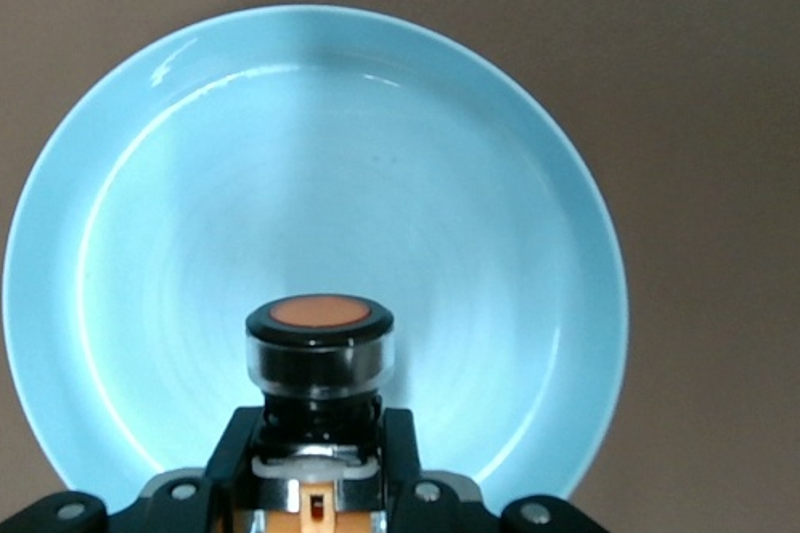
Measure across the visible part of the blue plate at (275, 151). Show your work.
True span ~ 18.2 cm
Edge pixels: (7, 256), (620, 259)
Apparent span = sqrt((620 - 7)**2 + (259 - 256)**2) = 613 px
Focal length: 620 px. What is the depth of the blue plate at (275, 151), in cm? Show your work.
Distance from the camera = focal length * true span / apparent span = 620 * 18.2 / 613 = 18.4 cm
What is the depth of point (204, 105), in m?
0.19
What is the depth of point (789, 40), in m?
0.18
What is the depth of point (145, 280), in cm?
19.8
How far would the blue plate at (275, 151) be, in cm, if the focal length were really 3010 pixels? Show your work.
Distance from the camera = focal length * true span / apparent span = 3010 * 18.2 / 613 = 89.4 cm
